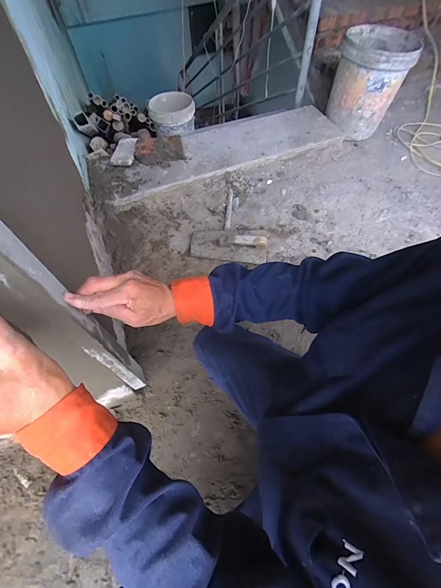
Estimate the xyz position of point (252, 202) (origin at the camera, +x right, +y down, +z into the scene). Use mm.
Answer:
(133, -381, 1188)

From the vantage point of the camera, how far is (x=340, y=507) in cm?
22.8

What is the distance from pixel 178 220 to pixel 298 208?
490mm

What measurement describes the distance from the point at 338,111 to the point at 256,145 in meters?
0.39

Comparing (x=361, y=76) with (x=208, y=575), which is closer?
(x=208, y=575)

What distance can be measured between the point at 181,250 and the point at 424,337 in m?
0.93

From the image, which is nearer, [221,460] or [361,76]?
[221,460]

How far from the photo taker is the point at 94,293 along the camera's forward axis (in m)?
0.38

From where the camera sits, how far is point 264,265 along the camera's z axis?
46.0cm

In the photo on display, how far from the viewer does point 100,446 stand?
243 mm

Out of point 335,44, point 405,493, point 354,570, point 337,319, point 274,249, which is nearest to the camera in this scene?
point 405,493

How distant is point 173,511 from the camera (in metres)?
0.26

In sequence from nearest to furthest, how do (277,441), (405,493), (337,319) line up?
1. (405,493)
2. (337,319)
3. (277,441)

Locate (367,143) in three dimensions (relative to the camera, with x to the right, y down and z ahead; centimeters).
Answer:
(69.9, -71.7, 135.6)

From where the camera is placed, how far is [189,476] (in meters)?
0.72

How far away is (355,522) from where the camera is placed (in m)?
0.21

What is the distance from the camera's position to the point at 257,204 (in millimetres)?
1183

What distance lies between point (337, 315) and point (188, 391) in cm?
59.2

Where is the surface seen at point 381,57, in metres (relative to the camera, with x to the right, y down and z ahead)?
(0.601, -0.883, 1.066)

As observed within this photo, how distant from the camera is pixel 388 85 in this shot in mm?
1135

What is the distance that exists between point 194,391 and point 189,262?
18.30 inches

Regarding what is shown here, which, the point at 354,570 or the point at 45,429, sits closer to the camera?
the point at 354,570

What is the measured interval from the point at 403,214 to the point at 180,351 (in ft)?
3.34
